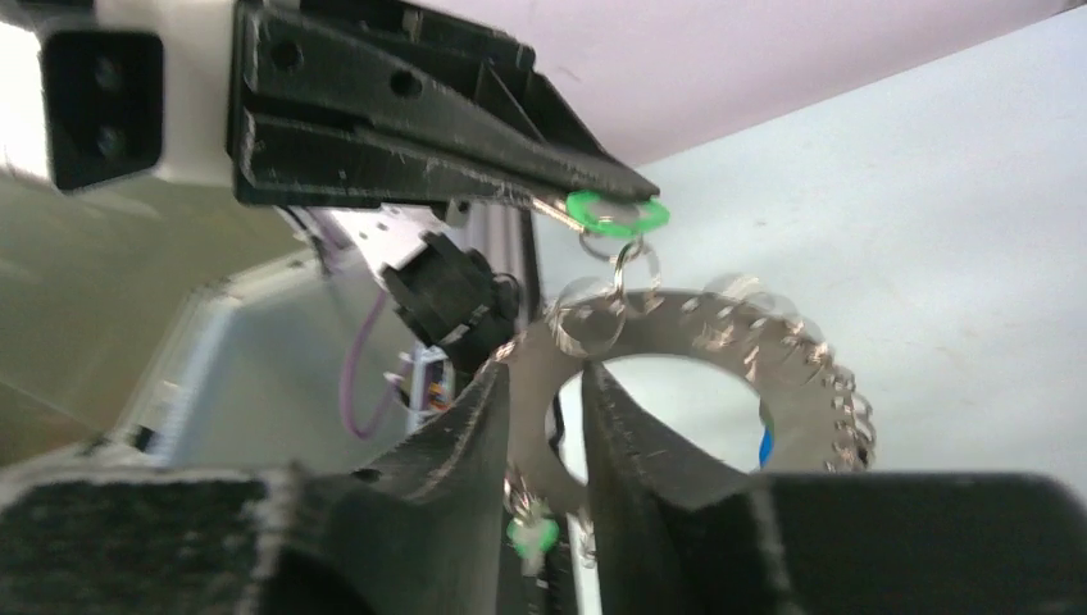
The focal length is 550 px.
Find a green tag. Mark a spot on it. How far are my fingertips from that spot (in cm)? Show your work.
Where the fingertips would meet: pixel (546, 373), depth ≈ 14.9 cm
Green tag: pixel (617, 221), depth ≈ 16.4 cm
Forward = object depth - fingertip depth = 16.4 - 14.9 = 1.5 cm
Right of the fingertips ≈ 2.1 cm
Down from the fingertips ≈ -4.4 cm
Total distance = √(forward² + right² + down²) = √(1.5² + 2.1² + (-4.4)²) = 5.1 cm
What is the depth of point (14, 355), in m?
1.24
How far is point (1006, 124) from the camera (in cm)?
53.2
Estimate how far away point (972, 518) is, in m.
0.03
